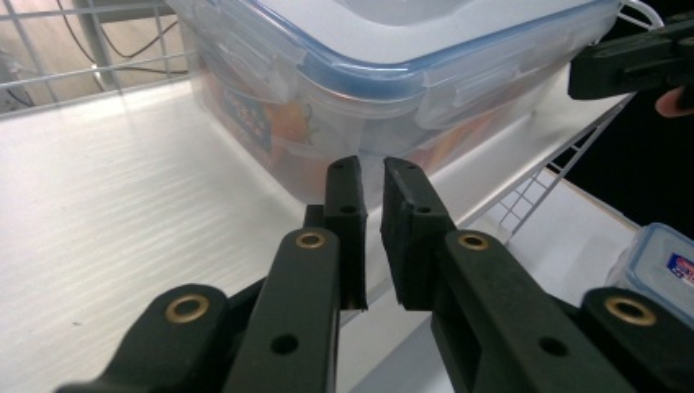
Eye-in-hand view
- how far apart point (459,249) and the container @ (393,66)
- 4.8 cm.
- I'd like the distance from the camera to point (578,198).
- 49.1 cm.
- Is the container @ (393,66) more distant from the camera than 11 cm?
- No.
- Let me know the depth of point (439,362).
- 30.6 cm.
